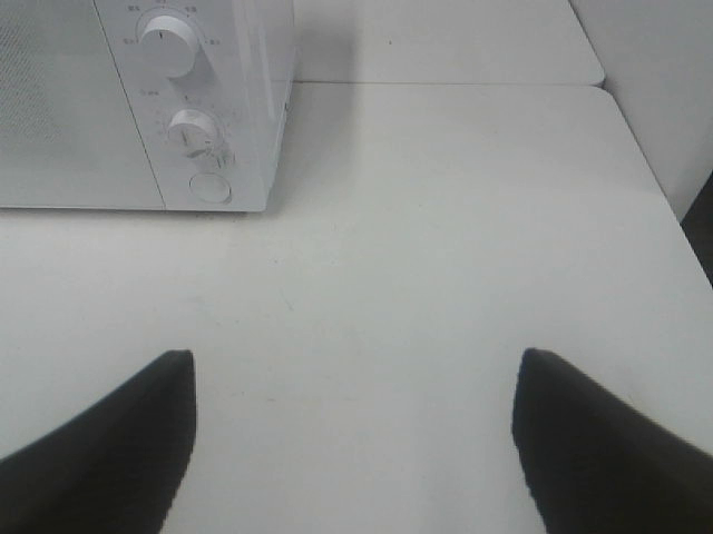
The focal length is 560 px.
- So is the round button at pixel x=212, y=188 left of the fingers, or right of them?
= left
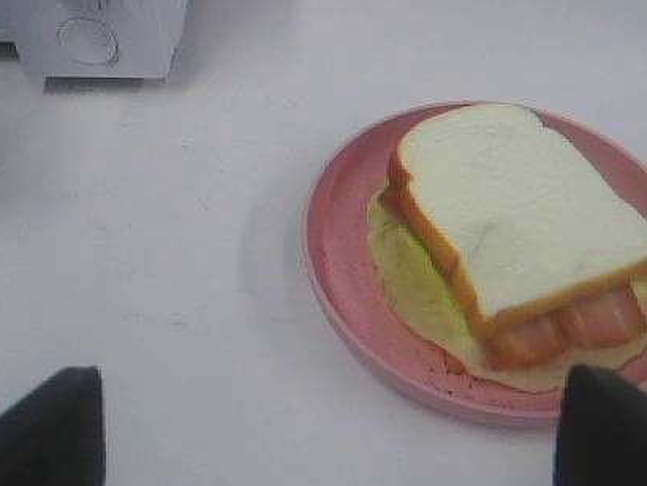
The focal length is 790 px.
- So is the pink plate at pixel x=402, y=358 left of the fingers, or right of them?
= right
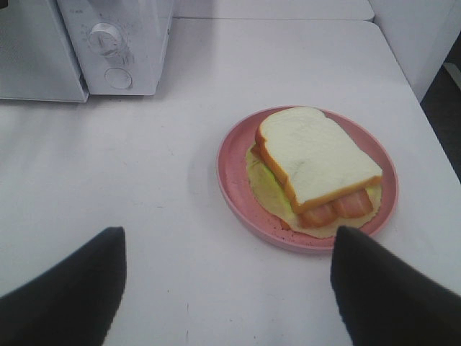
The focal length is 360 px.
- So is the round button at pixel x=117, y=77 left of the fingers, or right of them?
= left
